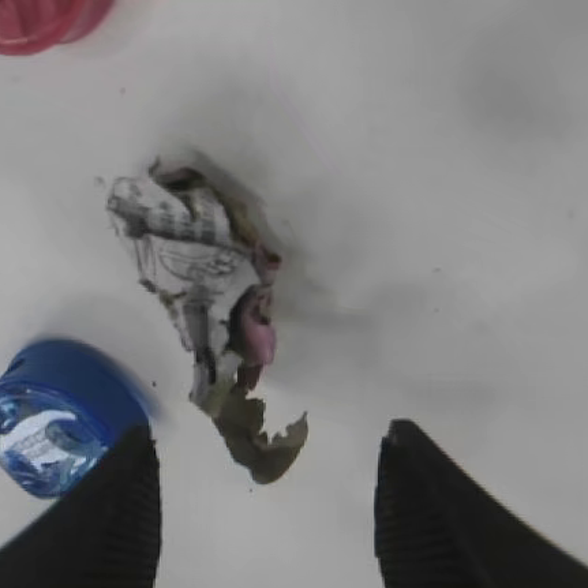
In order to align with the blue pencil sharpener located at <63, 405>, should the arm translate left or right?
left
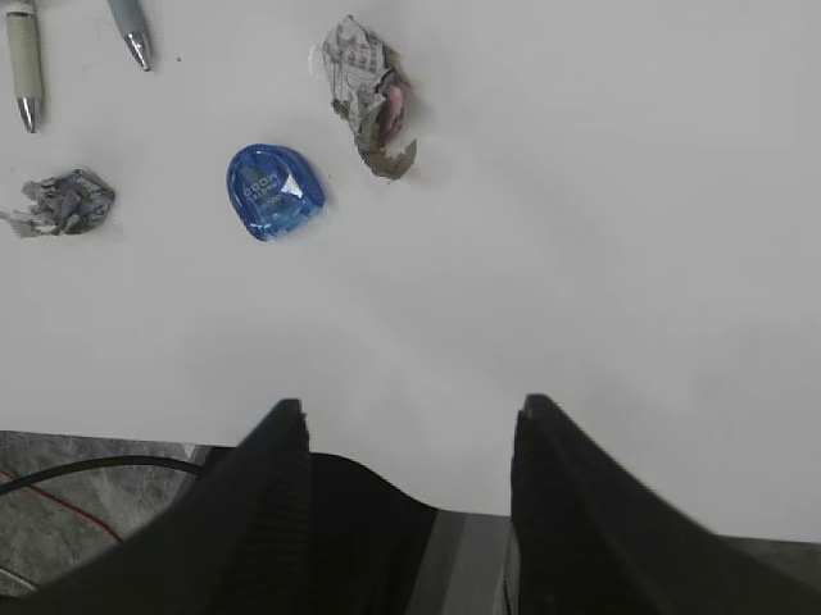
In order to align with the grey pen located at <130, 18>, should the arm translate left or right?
left
